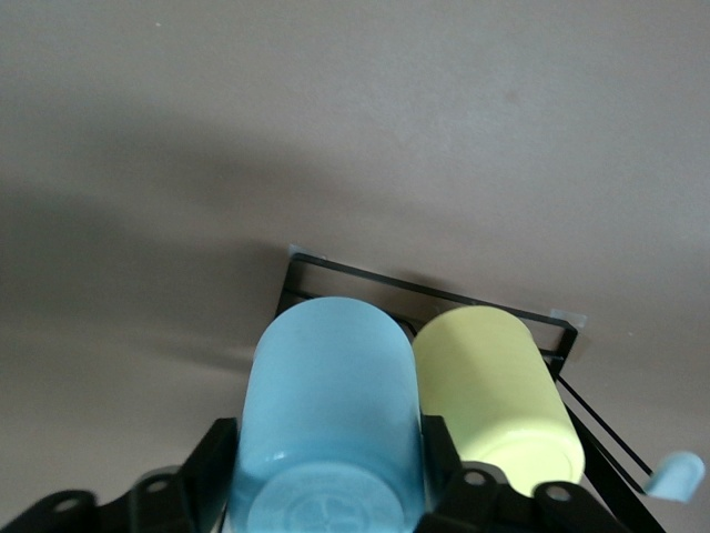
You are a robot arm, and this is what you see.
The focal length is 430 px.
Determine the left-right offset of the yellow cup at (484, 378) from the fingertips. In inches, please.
2.9 inches to the right
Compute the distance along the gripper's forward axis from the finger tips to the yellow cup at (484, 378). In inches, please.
2.1 inches
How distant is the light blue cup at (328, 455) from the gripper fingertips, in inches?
1.9 inches
